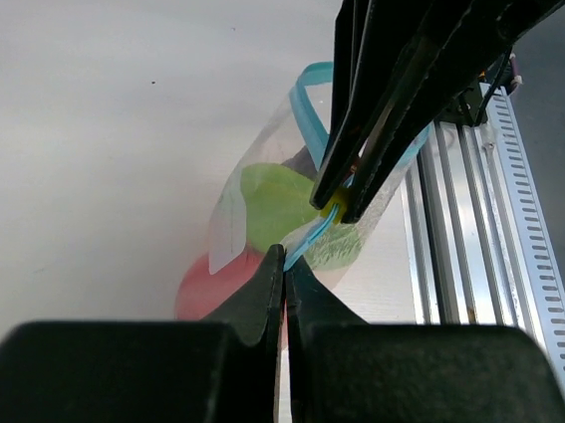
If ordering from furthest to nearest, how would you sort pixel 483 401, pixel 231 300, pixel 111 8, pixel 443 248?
1. pixel 111 8
2. pixel 443 248
3. pixel 231 300
4. pixel 483 401

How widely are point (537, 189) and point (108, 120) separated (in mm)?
472

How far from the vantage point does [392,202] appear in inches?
15.68

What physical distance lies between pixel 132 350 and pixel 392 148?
0.102 m

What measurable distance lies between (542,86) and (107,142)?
0.557 m

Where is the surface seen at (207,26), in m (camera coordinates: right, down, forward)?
(-0.085, -0.211, 0.440)

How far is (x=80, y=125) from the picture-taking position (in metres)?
0.358

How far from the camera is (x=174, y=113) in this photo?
0.384 meters

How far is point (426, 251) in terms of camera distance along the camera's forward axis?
383 mm

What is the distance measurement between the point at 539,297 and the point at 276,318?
1.330 ft

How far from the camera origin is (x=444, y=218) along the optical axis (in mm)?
400

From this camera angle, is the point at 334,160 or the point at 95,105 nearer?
the point at 334,160

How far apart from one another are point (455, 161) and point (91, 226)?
14.91 inches

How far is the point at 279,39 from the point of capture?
1.491 feet

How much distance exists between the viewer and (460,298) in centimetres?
36.9

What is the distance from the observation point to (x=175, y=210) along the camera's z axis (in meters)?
0.345

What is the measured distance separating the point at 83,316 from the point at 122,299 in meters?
0.029

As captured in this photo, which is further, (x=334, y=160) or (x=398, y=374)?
(x=334, y=160)

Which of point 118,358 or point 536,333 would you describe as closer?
point 118,358

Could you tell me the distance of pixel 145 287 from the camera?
31.4 centimetres

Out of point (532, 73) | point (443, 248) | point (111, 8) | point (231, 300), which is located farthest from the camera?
point (532, 73)

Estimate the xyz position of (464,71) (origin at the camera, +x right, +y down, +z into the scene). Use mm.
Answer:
(48, -37, 99)

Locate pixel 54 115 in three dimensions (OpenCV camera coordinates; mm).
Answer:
(-209, -88, 357)
